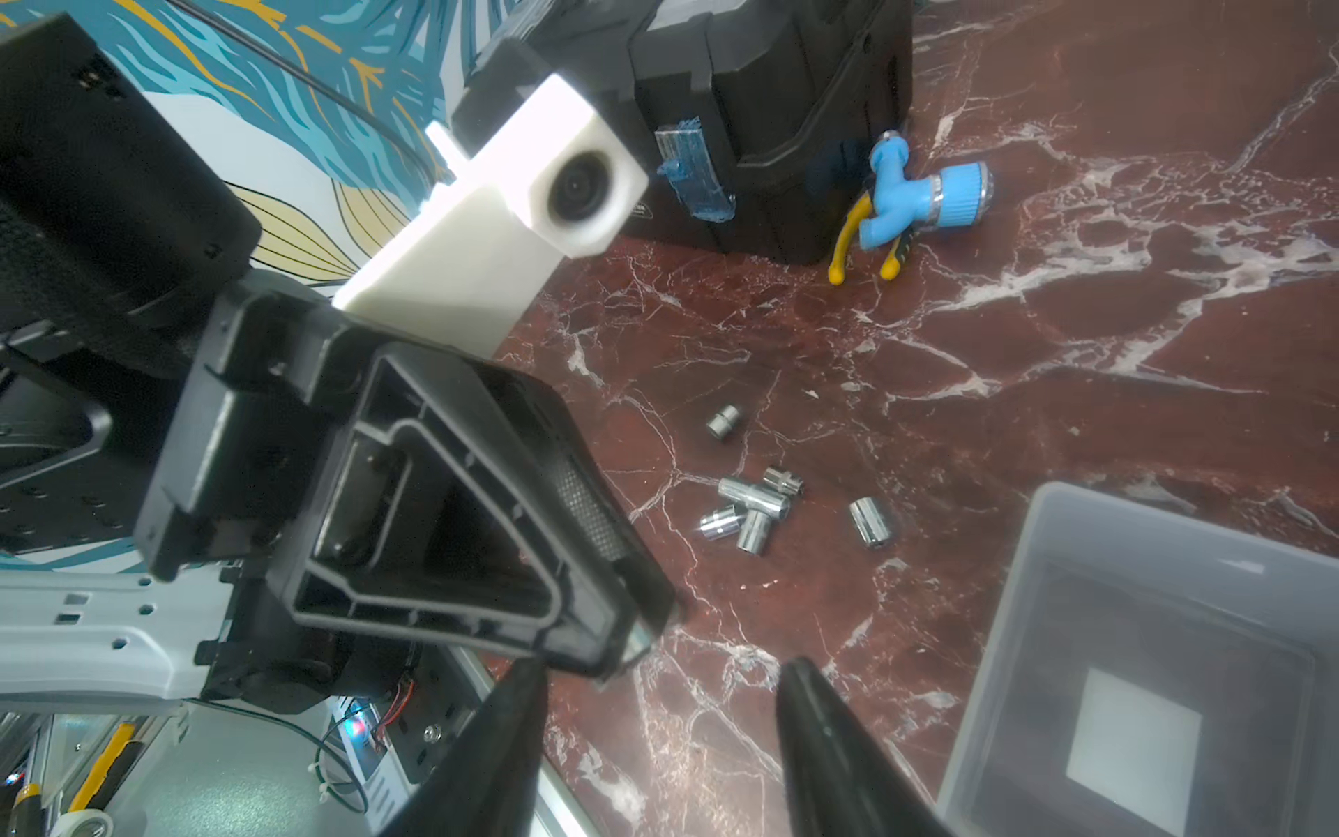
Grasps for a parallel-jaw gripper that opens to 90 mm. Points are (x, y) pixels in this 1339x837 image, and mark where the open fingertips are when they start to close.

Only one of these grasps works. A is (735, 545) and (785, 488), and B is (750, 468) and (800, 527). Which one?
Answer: B

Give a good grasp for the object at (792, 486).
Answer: [[700, 485], [810, 542]]

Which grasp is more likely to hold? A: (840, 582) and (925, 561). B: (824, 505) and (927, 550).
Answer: B

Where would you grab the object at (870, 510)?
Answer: [[841, 536], [903, 516]]

